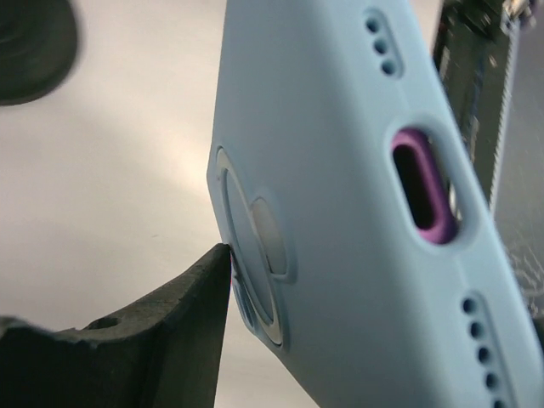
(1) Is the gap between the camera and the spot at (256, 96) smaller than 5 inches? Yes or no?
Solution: Yes.
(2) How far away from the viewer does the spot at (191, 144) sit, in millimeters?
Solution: Approx. 298 millimeters.
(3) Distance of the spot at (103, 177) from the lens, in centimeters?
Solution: Approx. 26.8 centimeters.
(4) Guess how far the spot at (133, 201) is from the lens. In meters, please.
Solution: Approx. 0.275 meters.
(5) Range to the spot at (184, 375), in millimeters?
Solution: Approx. 78 millimeters.
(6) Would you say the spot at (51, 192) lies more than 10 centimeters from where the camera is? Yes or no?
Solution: Yes.
